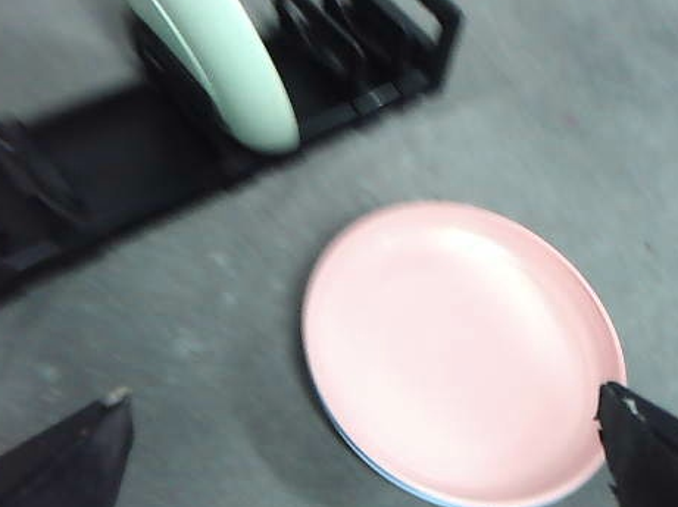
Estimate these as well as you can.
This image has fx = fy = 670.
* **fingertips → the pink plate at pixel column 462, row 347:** 32.2 centimeters
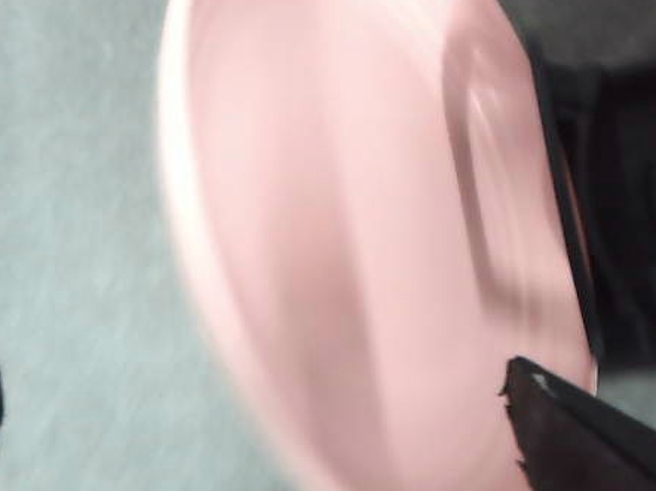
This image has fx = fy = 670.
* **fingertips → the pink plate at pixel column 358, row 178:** 11.3 centimeters
